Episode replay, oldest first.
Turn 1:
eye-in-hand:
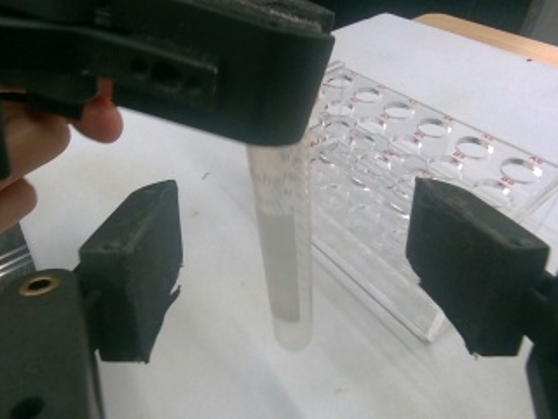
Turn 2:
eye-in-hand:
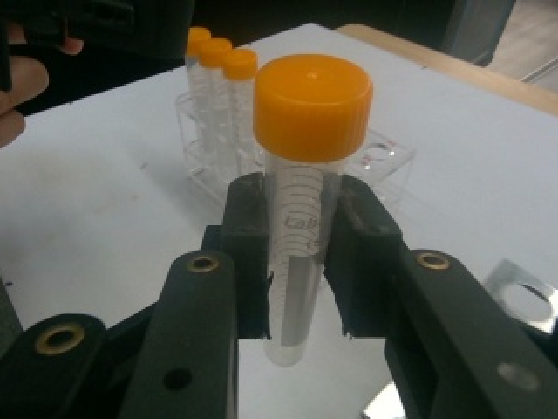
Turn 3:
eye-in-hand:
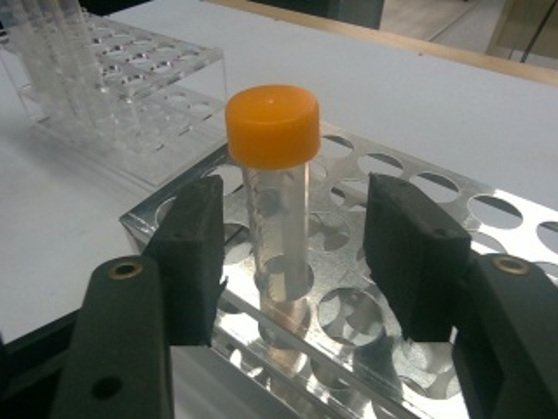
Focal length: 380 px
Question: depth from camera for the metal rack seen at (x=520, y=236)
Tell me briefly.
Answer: 5.2 inches or so.

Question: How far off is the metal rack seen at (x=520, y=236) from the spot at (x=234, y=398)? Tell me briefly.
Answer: They're about 5.1 inches apart.

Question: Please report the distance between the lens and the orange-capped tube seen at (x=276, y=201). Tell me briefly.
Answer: About 3.4 inches.

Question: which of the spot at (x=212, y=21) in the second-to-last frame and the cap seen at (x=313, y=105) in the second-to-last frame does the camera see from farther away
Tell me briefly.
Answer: The farther one is the spot at (x=212, y=21) in the second-to-last frame.

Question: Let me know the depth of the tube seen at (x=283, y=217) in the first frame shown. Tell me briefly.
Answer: Around 4.3 inches.

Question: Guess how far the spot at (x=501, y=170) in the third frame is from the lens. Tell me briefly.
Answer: Estimated at 11.1 inches.

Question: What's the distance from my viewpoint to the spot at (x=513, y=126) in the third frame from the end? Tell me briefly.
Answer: Somewhere near 12.6 inches.

